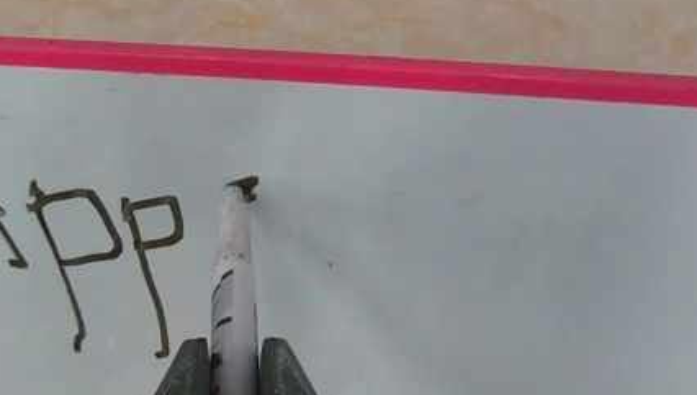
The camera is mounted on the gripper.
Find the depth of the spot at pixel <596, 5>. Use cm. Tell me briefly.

From where the picture was taken, the spot at pixel <596, 5> is about 45.9 cm away.

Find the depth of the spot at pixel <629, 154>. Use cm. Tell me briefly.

From where the picture was taken, the spot at pixel <629, 154> is about 17.7 cm away.

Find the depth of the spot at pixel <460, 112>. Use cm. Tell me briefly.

From where the picture was taken, the spot at pixel <460, 112> is about 17.2 cm away.

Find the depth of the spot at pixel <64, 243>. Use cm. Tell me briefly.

From where the picture was taken, the spot at pixel <64, 243> is about 19.5 cm away.

